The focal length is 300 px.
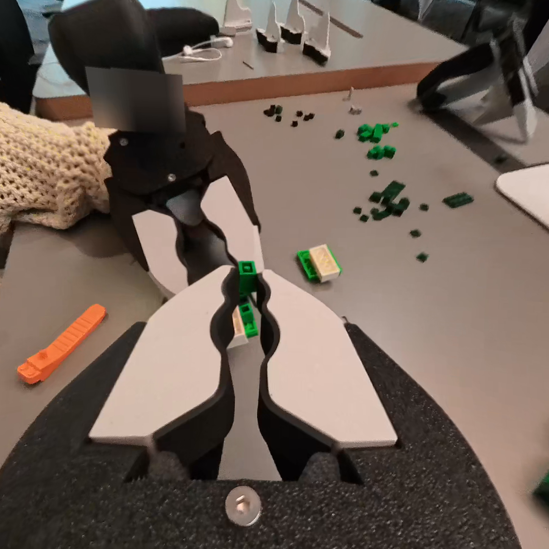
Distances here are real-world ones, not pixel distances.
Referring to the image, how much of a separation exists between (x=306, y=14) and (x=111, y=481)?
0.948 metres

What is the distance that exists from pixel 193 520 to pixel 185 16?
706 mm

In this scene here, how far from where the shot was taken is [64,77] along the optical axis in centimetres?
46.6

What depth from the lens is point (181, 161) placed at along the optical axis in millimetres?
208

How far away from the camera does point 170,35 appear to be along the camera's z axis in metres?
0.527

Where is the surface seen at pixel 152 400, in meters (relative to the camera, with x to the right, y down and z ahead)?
(-0.029, 0.029, 0.066)

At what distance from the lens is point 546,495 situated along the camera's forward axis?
0.184 metres

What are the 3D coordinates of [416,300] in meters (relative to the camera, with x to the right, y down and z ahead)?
(0.121, 0.025, 0.279)

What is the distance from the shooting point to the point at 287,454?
71mm

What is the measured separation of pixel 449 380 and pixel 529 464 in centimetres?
6.2

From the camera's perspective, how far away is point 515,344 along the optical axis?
0.259 m

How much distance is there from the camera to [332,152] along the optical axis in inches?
16.95

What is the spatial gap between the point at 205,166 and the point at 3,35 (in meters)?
1.032

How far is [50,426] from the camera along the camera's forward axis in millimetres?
58

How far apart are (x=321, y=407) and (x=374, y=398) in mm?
13

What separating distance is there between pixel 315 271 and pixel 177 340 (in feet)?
0.686

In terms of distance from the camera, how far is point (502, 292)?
0.293 meters

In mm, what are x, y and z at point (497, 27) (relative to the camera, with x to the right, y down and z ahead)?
(279, -312, 443)
